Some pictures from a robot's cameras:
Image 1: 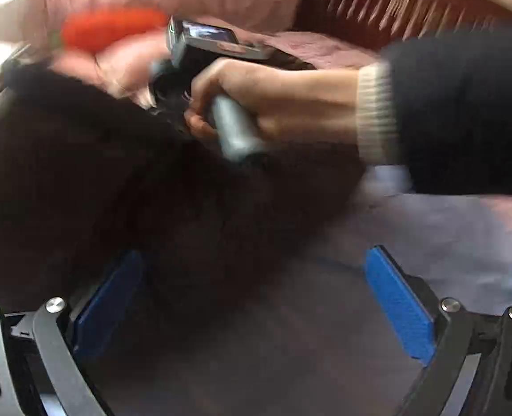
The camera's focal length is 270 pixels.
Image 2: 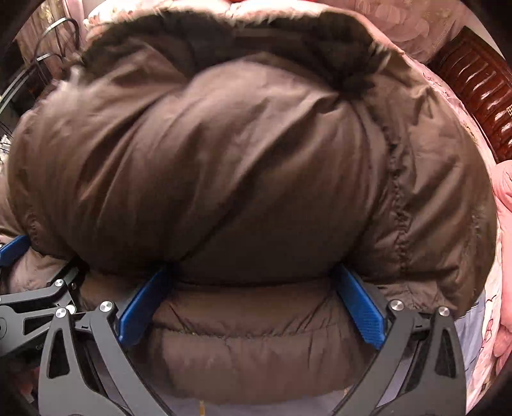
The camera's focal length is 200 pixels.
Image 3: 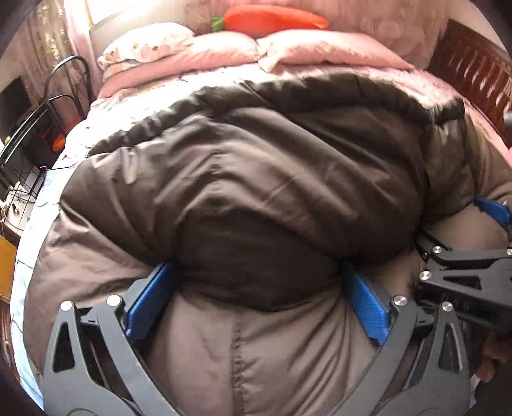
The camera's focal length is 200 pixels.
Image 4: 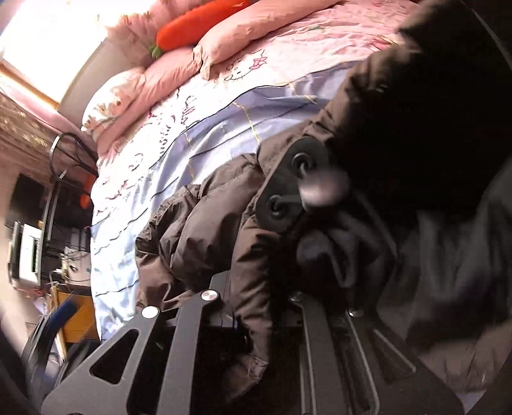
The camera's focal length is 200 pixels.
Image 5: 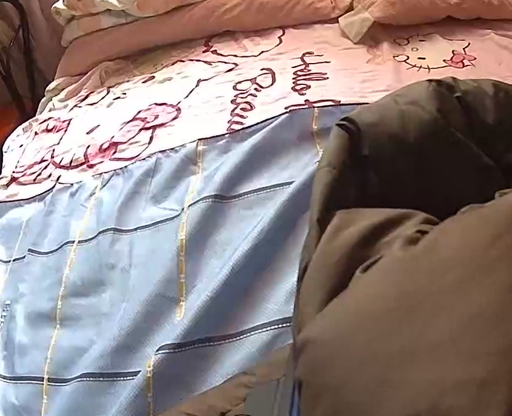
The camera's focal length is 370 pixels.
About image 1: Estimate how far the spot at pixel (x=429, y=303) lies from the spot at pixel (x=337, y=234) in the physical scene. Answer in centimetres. 32.3 centimeters
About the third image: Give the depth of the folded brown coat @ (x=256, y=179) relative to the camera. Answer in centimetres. 8.6 centimeters
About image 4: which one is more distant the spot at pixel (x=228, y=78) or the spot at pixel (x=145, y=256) the spot at pixel (x=228, y=78)
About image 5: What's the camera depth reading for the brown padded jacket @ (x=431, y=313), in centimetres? 7.5 centimeters
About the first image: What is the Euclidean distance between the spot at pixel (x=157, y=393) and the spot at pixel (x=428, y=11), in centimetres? 160.8 centimeters
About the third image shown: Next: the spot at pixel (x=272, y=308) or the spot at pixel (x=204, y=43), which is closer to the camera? the spot at pixel (x=272, y=308)
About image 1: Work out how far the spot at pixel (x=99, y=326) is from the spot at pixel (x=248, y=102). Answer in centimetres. 16.8 centimeters
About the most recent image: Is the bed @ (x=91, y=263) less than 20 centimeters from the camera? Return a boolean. false
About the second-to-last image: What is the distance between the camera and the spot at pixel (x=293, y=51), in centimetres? 43.1 centimeters
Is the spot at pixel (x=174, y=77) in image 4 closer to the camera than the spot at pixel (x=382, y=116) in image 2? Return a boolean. false
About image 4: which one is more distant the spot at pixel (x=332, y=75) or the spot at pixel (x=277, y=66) the spot at pixel (x=277, y=66)
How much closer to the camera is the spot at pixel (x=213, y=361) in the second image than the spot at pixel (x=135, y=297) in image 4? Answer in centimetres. 31.8 centimeters
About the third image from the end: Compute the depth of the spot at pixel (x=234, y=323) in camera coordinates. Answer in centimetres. 8.7 centimeters
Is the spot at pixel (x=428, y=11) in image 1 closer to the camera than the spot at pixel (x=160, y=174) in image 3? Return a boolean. false
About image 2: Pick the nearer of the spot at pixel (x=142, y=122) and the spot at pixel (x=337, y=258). the spot at pixel (x=142, y=122)
